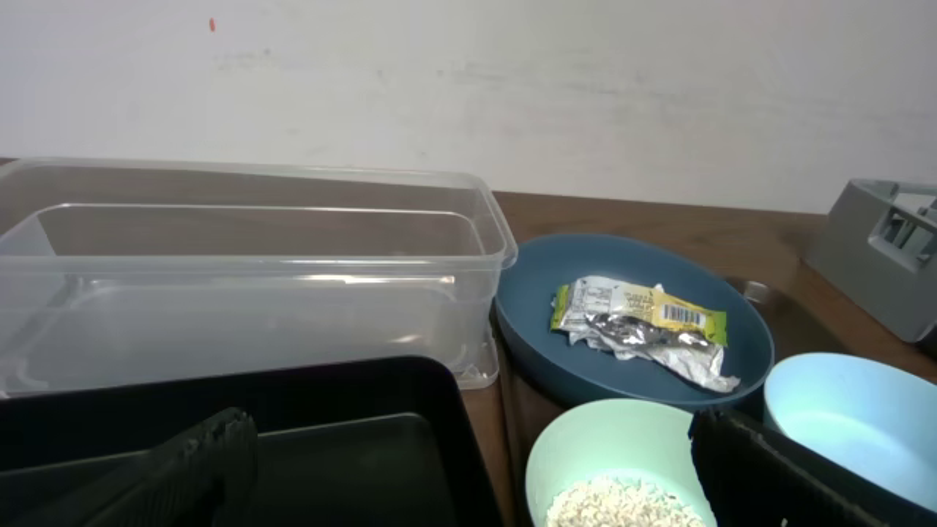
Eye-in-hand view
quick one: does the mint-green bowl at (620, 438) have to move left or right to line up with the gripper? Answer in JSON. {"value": "left"}
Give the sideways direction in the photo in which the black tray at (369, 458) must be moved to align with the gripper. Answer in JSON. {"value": "right"}
